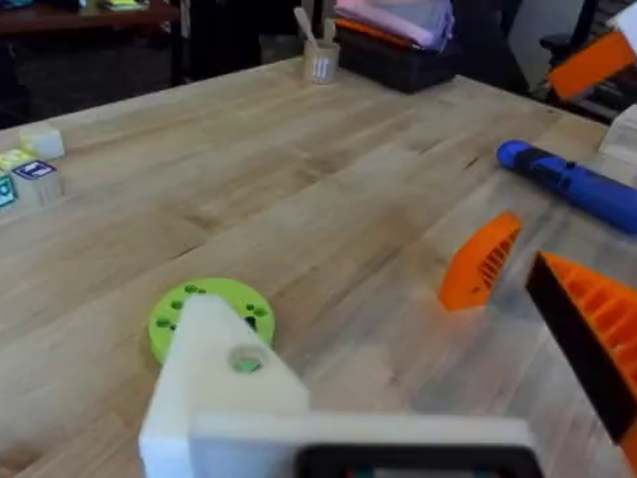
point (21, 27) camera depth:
47.4 inches.
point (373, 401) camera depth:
12.9 inches.
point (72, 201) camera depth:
18.0 inches.
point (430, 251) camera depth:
18.5 inches.
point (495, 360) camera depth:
14.6 inches.
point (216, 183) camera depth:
20.4 inches.
